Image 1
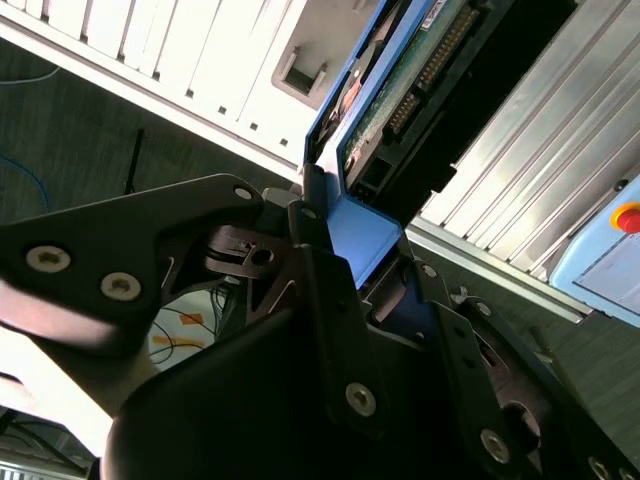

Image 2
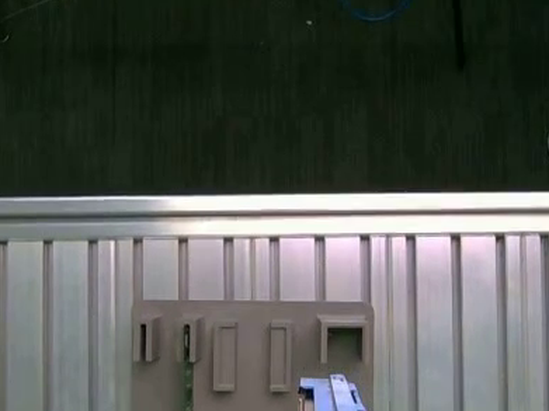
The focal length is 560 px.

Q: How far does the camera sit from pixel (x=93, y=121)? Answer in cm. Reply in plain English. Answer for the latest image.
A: It's roughly 135.6 cm from the lens.
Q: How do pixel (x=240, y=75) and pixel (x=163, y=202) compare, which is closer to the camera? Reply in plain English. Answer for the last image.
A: Pixel (x=163, y=202) is nearer the lens.
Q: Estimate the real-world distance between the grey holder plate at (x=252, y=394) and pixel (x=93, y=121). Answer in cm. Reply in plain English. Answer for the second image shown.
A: The distance is about 104.8 cm.
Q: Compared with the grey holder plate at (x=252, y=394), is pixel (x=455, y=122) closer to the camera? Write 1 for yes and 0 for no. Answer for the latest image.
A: 0
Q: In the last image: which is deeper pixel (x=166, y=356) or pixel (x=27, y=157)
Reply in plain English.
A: Pixel (x=27, y=157) is the more distant one.
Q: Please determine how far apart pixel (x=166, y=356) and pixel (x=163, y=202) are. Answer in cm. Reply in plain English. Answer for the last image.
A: Around 13.3 cm.
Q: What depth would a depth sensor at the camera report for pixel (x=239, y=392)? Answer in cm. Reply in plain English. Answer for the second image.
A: 45.7 cm, roughly.
